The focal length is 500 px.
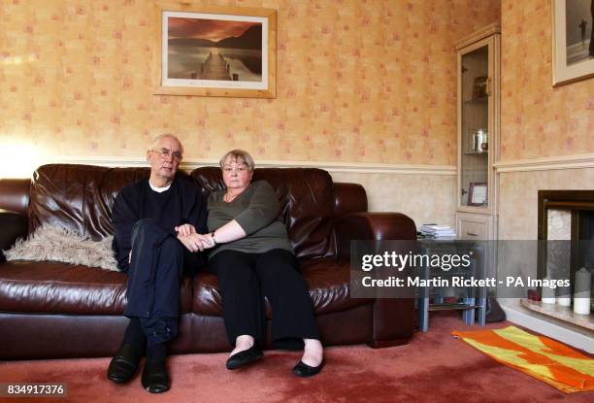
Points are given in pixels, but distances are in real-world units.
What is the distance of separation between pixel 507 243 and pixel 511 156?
20.5 inches

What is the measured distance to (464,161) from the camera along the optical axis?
347 centimetres

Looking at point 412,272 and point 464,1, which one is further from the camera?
point 464,1

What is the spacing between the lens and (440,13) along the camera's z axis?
3521 millimetres

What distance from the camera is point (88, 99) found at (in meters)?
3.08

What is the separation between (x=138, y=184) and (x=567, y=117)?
2.21 m

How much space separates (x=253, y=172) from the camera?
2820mm

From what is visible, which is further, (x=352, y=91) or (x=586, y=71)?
(x=352, y=91)

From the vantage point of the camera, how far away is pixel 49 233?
2400 millimetres

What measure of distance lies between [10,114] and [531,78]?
10.1 feet

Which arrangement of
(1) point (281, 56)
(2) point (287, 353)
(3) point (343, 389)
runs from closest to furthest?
(3) point (343, 389) → (2) point (287, 353) → (1) point (281, 56)

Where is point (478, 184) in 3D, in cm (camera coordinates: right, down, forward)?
(124, -12, 336)

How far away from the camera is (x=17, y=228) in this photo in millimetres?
2459

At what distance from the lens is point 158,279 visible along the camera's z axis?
2.00m

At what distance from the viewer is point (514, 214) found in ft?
9.58

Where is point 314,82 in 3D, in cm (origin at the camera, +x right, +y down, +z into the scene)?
(12, -81, 334)

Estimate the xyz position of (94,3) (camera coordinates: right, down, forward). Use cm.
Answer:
(-126, -123, 308)

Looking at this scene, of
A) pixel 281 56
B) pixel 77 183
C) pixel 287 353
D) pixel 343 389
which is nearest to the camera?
pixel 343 389

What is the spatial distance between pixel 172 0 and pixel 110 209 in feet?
4.68

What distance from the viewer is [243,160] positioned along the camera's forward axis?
252cm

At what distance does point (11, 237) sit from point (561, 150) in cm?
279

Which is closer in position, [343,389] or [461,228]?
[343,389]

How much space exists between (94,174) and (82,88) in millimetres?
708
